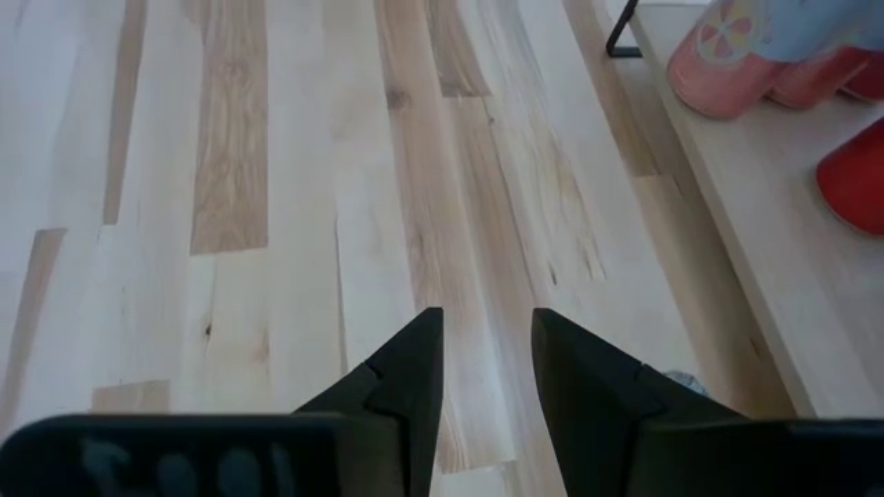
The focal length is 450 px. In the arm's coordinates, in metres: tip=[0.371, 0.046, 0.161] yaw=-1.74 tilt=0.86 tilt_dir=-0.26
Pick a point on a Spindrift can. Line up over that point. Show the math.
Spindrift can: pixel (750, 36)
Where the gripper would land: (436, 421)
Offset right in the image: about 0.170 m
Offset up in the image: about 0.196 m
Image right, in the arm's axes = (cos(yaw), sin(yaw)) = (cos(-1.74), sin(-1.74)) = (-0.168, -0.986)
Image up, in the arm's axes = (-sin(yaw), cos(yaw)) = (0.986, -0.168)
Move = offset right * image right + offset up * image up = 0.170 * (-0.168, -0.986) + 0.196 * (0.986, -0.168) = (0.165, -0.201) m
Goal = tip + move = (0.371, 0.046) + (0.165, -0.201) = (0.536, -0.155) m
Distance to move = sqrt(0.165^2 + (-0.201)^2) = 0.260 m
Lined up already (within 0.02 m)? 0.260 >= 0.02, so no
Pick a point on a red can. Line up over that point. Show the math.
Red can: pixel (851, 167)
Where the gripper would land: (436, 421)
Offset right in the image: about 0.250 m
Offset up in the image: about 0.140 m
Image right, in the arm's axes = (cos(yaw), sin(yaw)) = (cos(-1.74), sin(-1.74)) = (-0.168, -0.986)
Image up, in the arm's axes = (-sin(yaw), cos(yaw)) = (0.986, -0.168)
Move = offset right * image right + offset up * image up = 0.250 * (-0.168, -0.986) + 0.140 * (0.986, -0.168) = (0.096, -0.270) m
Goal = tip + move = (0.371, 0.046) + (0.096, -0.270) = (0.467, -0.224) m
Distance to move = sqrt(0.096^2 + (-0.270)^2) = 0.287 m
Lined up already (within 0.02 m)? 0.287 >= 0.02, so no
